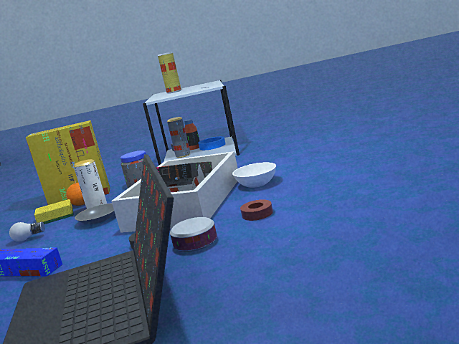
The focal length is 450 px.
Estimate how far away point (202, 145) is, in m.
1.600
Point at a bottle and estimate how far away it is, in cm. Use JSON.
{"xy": [191, 135], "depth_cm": 163.7}
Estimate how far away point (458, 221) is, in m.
0.728
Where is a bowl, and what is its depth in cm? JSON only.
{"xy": [95, 213], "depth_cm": 114.4}
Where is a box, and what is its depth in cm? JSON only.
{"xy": [183, 170], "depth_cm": 96.8}
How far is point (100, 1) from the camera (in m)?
4.252
